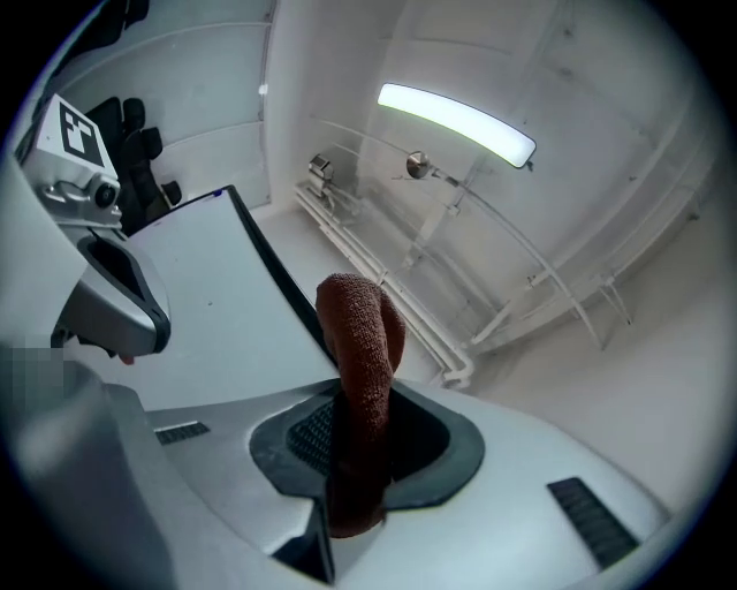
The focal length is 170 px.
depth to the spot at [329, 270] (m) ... 2.3
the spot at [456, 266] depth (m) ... 2.1
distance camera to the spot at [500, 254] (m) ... 1.6
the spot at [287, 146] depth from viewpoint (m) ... 1.9
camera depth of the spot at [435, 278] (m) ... 2.4
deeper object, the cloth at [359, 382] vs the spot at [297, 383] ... spot at [297, 383]
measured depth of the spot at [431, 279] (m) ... 2.4
